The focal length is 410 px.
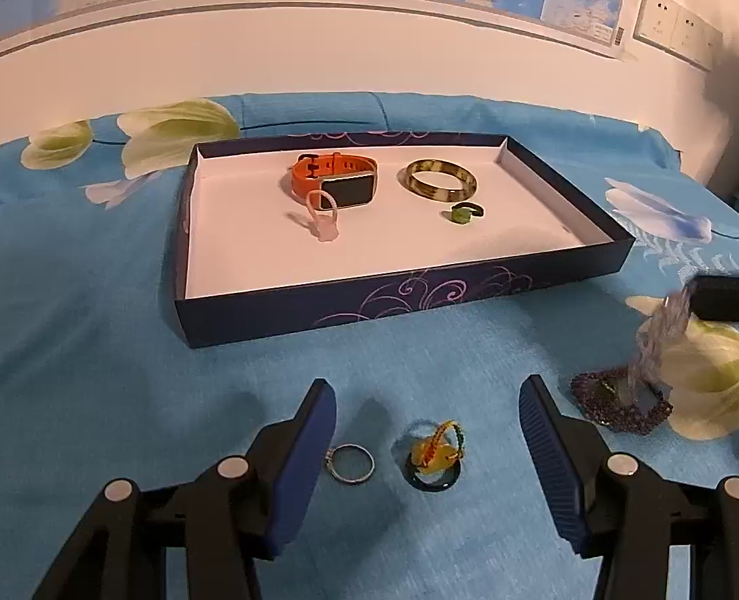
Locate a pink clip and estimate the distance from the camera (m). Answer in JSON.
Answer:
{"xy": [320, 216], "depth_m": 0.265}

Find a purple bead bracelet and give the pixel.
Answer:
(615, 408)

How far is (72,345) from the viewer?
0.588ft

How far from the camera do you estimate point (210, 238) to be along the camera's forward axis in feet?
0.837

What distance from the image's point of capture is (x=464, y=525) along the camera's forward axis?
0.140 metres

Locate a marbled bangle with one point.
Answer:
[440, 179]

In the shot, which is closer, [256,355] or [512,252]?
[256,355]

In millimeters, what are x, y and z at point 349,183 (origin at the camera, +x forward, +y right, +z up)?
(283, -15, 81)

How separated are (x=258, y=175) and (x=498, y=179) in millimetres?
215

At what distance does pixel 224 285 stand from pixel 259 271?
0.023 meters

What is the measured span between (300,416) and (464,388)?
0.360ft

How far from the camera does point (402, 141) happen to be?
350 mm

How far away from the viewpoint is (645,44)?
419 millimetres

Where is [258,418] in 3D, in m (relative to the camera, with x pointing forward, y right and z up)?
(0.170, -0.049, -0.051)

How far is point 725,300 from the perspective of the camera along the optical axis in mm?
126

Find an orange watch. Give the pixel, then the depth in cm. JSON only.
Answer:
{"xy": [333, 177], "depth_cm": 27.6}

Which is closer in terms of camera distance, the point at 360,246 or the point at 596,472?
the point at 596,472

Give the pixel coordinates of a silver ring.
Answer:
[350, 463]

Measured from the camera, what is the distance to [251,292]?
0.182 meters

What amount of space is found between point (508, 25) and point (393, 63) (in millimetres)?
147

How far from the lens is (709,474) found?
0.147 meters

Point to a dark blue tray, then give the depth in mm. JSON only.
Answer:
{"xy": [399, 293], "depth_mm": 210}

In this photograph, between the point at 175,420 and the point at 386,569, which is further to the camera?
the point at 175,420
